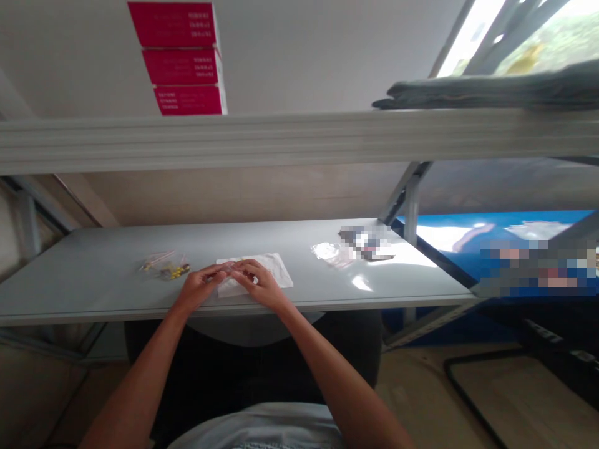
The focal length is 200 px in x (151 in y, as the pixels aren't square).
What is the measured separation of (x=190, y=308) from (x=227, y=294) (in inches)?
3.61

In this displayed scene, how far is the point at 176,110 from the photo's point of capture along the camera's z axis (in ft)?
1.004

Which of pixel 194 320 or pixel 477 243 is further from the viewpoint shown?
pixel 477 243

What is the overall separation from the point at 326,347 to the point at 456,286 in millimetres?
366

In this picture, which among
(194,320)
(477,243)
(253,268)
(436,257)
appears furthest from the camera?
(477,243)

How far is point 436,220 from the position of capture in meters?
0.889

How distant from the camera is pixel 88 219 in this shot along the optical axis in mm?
632

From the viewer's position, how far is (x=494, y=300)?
53.3 centimetres

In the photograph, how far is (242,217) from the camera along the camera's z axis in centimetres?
98.6

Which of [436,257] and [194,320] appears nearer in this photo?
[194,320]

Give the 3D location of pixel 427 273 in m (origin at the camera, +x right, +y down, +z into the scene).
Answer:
(0.299, 0.160, 0.565)

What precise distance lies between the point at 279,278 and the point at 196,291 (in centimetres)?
19.6

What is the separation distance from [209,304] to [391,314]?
0.652 metres

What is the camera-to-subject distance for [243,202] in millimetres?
929

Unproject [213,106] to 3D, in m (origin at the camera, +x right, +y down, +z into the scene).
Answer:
(-0.146, -0.268, 0.318)

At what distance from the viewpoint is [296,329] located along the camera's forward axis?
1.146ft

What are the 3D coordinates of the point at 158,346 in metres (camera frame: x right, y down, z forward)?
(-0.226, 0.264, 0.276)

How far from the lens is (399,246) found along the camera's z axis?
66.5 cm

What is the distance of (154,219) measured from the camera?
2.743 feet

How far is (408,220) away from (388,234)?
77mm

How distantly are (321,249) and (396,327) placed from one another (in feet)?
1.593

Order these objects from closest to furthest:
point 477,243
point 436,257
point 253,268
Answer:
point 253,268, point 436,257, point 477,243
